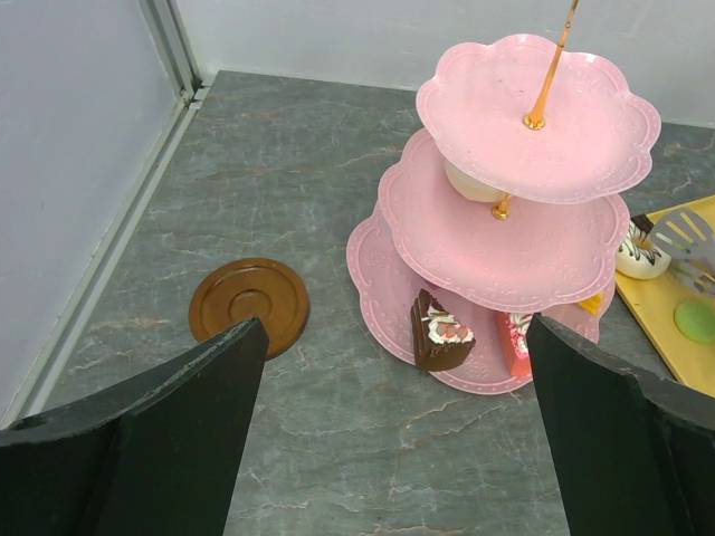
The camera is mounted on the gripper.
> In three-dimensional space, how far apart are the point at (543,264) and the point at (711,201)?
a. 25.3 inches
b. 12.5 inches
b. 12.5 inches
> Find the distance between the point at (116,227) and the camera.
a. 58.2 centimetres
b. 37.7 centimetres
a. 58.2 centimetres
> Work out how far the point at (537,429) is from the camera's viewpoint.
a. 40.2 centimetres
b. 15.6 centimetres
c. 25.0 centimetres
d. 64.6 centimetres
a. 40.2 centimetres
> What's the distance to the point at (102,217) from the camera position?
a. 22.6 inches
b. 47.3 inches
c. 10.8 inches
a. 22.6 inches
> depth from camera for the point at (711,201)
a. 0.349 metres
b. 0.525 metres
b. 0.525 metres
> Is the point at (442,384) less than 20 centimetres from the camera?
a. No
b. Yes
a. No
